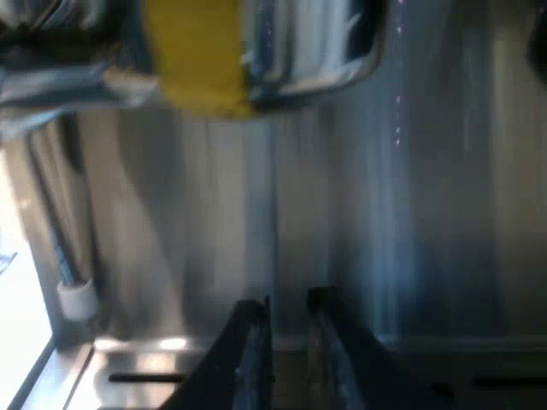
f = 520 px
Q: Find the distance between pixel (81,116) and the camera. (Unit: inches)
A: 7.0in
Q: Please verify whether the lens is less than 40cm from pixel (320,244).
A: yes
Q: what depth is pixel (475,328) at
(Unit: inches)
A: 8.2in
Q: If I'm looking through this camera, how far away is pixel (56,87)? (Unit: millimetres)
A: 105mm
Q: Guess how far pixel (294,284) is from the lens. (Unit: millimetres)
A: 205mm
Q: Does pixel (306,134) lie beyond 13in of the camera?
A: no
